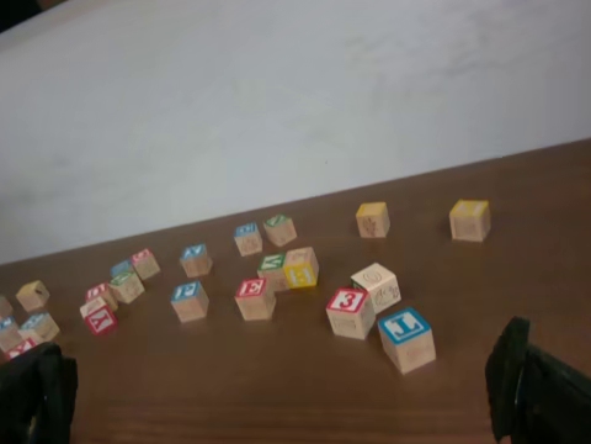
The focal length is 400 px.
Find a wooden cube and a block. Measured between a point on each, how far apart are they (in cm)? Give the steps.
Wooden cube: at (373, 279), depth ≈ 36.5 cm
Block: at (406, 333), depth ≈ 29.7 cm
Offset across the image ≈ 3.1 cm
Depth offset = 36.5 - 29.7 = 6.8 cm
Total distance = sqrt(offset across the image^2 + depth offset^2) = sqrt(3.1^2 + 6.8^2) = 7.5 cm
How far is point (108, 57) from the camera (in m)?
0.602
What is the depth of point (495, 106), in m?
0.531
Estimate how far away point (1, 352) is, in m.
0.534
